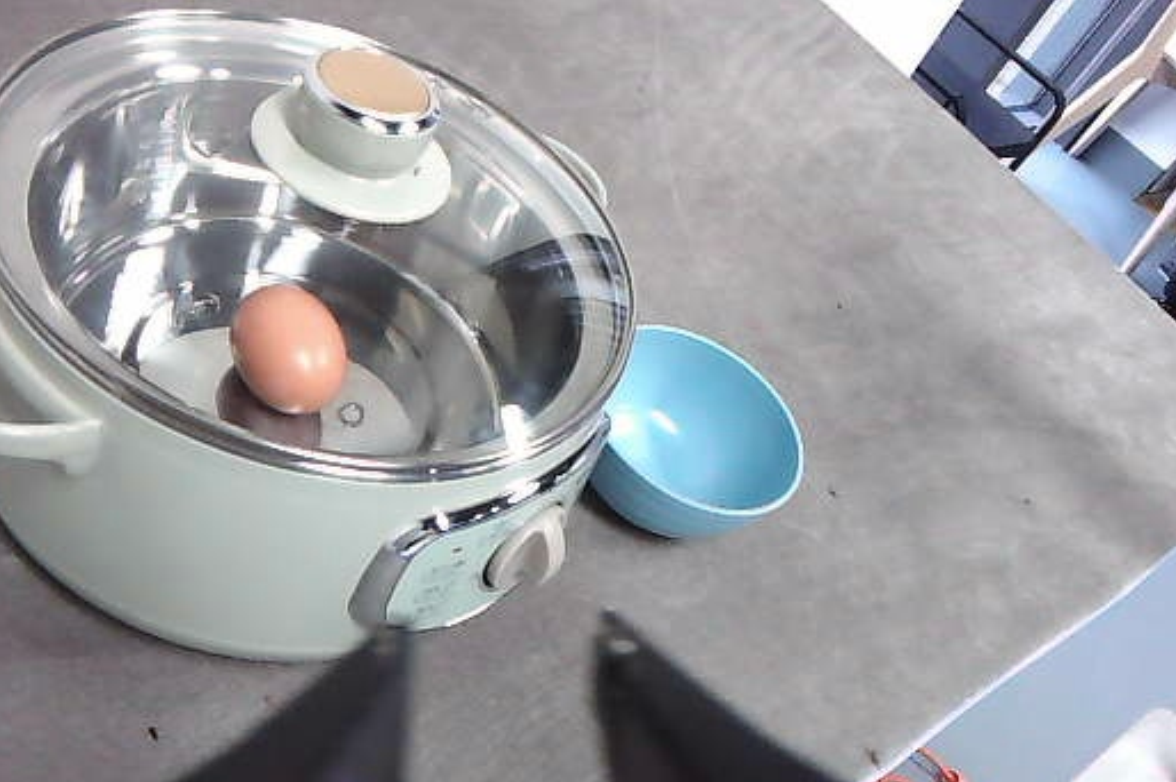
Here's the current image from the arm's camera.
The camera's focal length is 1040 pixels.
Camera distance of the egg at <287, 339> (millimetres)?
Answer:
395 mm
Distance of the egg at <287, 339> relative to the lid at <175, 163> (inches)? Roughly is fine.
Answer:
4 in
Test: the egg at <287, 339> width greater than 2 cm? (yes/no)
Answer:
yes
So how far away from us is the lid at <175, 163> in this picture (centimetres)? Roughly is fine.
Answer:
42 cm
